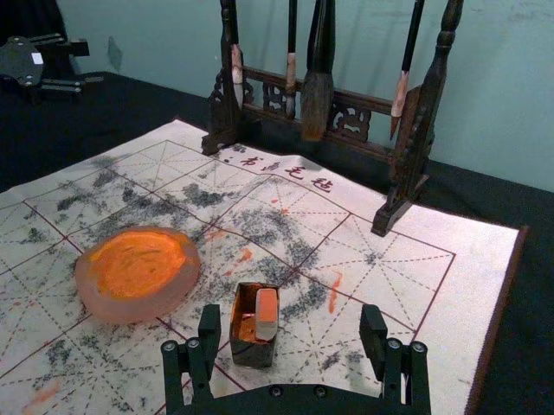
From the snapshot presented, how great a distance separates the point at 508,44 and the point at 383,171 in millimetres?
171

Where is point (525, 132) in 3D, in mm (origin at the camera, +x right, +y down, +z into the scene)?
(266, -80, 358)

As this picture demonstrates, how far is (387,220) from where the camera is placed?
1.010ft

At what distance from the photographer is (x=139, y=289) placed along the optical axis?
254 millimetres

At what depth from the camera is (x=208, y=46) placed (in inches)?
22.89

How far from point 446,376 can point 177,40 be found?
64.9 cm

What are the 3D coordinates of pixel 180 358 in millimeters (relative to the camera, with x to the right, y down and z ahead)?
(-38, 61, 138)

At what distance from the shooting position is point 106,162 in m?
0.443

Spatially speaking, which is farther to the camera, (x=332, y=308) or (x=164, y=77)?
(x=164, y=77)

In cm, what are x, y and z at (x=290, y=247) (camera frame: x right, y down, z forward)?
(1.4, 3.5, 30.1)

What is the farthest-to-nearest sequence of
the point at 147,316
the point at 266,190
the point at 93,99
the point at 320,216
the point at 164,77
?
the point at 164,77, the point at 93,99, the point at 266,190, the point at 320,216, the point at 147,316

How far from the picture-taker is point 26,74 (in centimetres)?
33.9

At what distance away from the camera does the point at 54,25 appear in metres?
0.824

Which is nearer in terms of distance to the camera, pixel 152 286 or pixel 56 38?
pixel 152 286

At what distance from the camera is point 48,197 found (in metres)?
0.381

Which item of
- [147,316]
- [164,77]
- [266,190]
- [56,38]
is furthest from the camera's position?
[164,77]

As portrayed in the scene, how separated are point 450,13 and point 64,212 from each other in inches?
15.51

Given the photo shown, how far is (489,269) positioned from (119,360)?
0.942ft

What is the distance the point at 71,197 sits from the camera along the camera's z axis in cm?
38.1

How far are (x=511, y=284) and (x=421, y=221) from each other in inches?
3.59

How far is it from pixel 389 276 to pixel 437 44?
0.603ft

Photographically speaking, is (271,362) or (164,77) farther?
(164,77)

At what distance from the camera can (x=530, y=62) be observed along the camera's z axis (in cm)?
33.1
